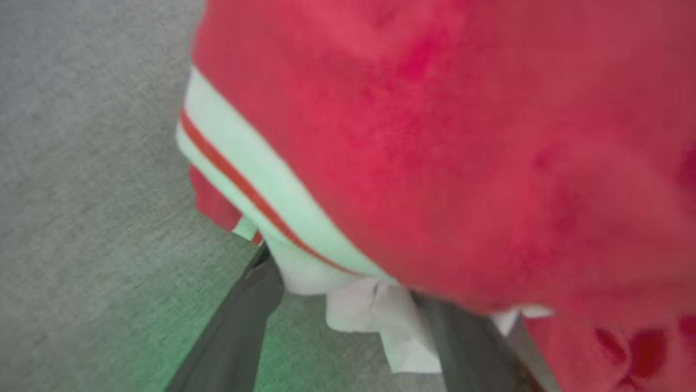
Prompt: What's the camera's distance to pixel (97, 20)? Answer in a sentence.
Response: Measured from the camera, pixel (97, 20) is 0.125 m away.

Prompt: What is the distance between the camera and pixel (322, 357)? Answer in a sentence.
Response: Measured from the camera, pixel (322, 357) is 0.101 m away.

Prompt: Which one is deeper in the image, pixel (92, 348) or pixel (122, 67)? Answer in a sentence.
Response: Of pixel (122, 67) and pixel (92, 348), the more remote from the camera is pixel (122, 67).

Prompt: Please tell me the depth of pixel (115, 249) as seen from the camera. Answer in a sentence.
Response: The depth of pixel (115, 249) is 0.102 m.

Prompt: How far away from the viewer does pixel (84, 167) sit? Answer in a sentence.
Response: Relative to the camera, pixel (84, 167) sits at a depth of 0.108 m.

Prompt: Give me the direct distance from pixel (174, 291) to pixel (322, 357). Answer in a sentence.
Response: Pixel (174, 291) and pixel (322, 357) sit about 0.062 m from each other.

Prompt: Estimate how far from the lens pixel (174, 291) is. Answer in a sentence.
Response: The range from the camera to pixel (174, 291) is 0.101 m.

